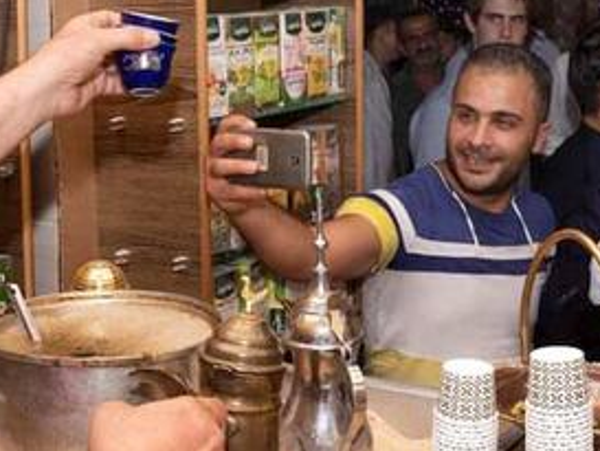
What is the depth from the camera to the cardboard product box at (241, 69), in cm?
318.2
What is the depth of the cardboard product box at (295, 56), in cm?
341.4
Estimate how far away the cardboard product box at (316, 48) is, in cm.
354.5
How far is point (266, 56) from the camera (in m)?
3.305
